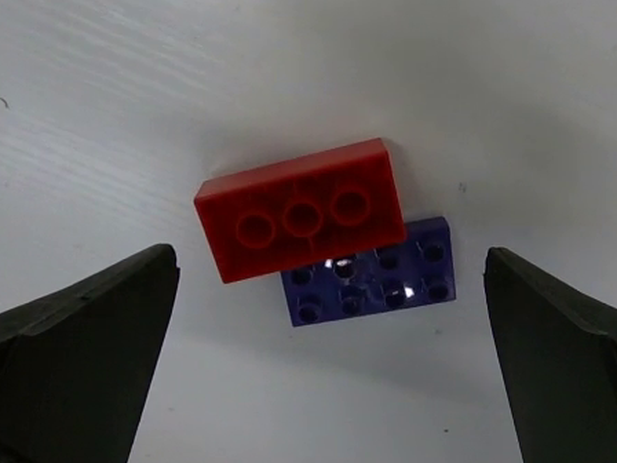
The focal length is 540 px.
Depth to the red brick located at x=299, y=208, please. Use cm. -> Somewhere near 17.7 cm.
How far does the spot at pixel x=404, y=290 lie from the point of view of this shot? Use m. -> 0.198 m.
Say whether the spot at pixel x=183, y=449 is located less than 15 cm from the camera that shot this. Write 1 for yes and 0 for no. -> 0
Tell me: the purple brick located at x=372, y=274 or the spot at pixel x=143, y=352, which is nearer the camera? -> Going with the spot at pixel x=143, y=352.
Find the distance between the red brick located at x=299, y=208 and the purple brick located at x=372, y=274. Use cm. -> It's about 3.9 cm.
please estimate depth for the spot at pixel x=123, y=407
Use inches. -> About 4.8 in.
